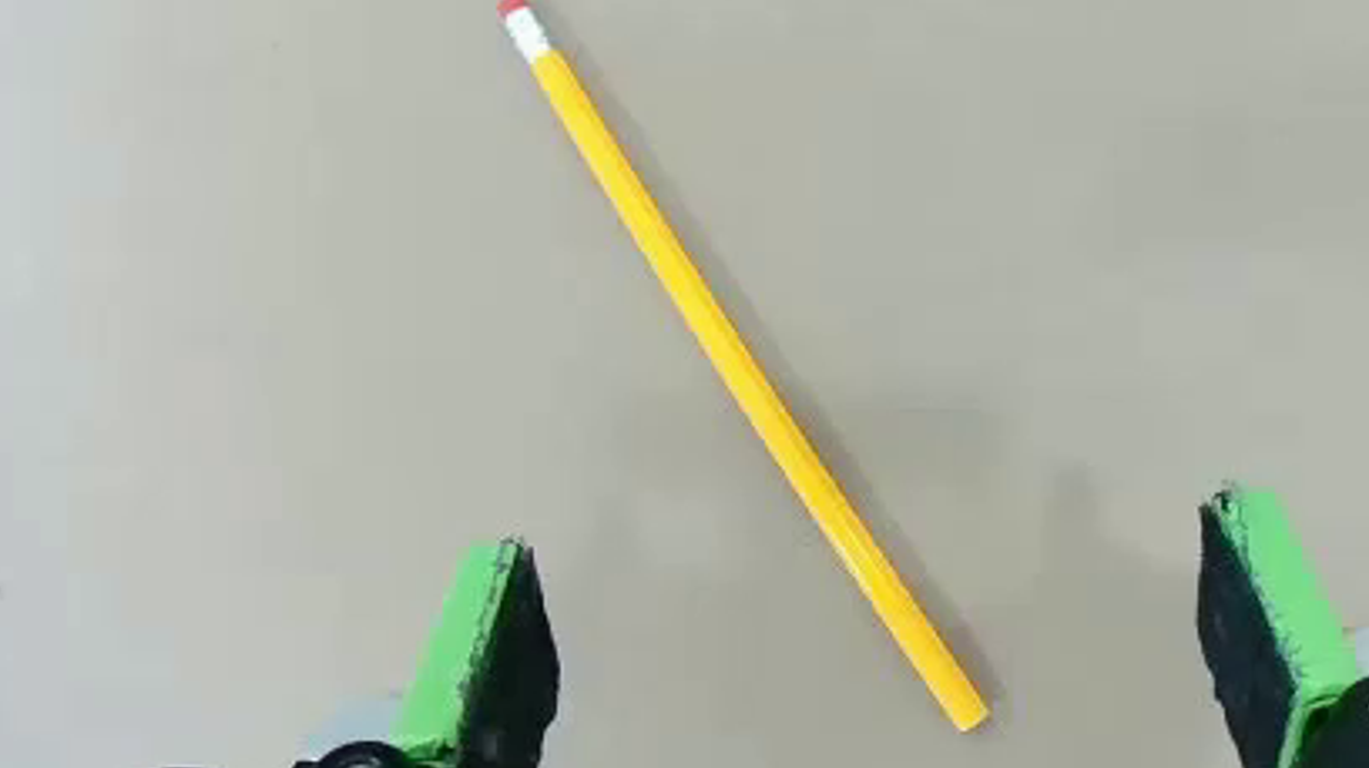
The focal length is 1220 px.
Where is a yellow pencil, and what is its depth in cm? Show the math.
Location: (679, 280)
Opposite edges: (501, 0), (974, 725)
Size in pixels = sqrt((974 - 501)^2 + (725 - 0)^2) = 866 px
Actual size ≈ 18.6 cm
Distance from the camera = focal length * actual size / size in pixels = 1220 * 18.6 / 866 = 26.2 cm
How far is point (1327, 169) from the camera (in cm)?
23.6
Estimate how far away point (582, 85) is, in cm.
26.3
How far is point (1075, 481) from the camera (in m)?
0.239
